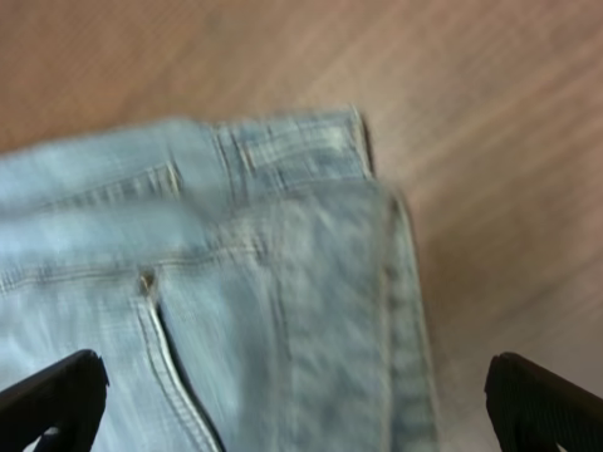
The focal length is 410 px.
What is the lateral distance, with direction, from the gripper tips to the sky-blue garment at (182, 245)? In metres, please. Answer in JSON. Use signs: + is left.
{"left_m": 0.058}
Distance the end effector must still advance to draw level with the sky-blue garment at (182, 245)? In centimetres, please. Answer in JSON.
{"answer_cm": 11.1}
